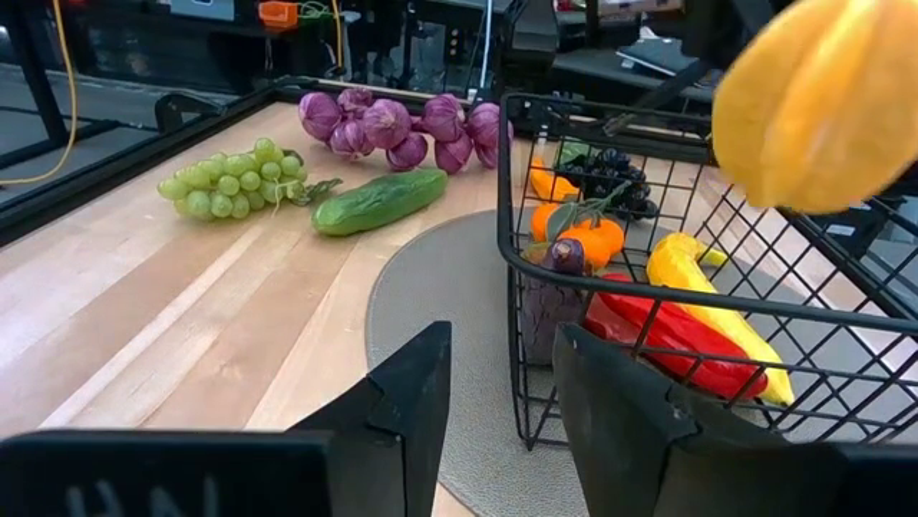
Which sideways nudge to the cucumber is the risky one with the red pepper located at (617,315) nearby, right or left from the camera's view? right
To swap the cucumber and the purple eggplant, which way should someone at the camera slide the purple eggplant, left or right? left
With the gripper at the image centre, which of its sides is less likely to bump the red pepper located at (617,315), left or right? left
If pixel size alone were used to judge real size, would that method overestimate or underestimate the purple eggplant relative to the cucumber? overestimate
